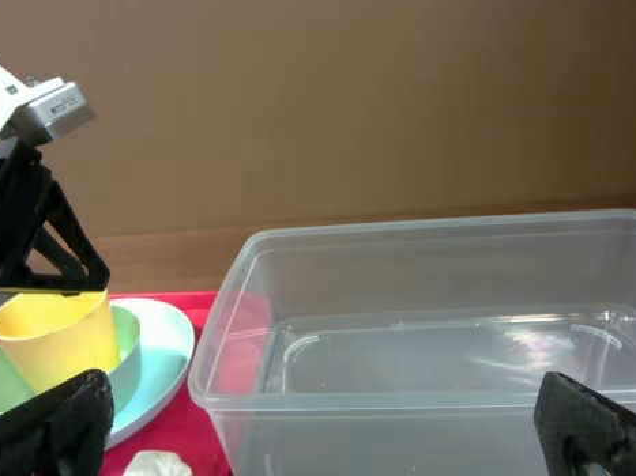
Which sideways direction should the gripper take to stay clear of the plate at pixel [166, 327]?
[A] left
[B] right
B
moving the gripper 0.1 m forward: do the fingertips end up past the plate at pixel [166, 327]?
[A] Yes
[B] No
B
